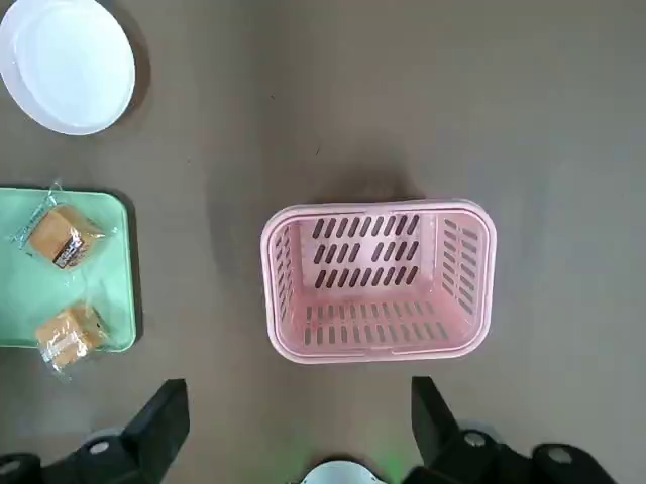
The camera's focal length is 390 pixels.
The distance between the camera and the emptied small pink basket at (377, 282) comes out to 62.3 cm.
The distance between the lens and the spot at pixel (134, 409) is 68.6 cm.
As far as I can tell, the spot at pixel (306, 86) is 55.0 cm from the camera.
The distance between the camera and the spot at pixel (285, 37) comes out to 53.5 cm.
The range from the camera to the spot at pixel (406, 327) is 53.6 cm.
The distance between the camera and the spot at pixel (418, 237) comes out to 60.4 cm.
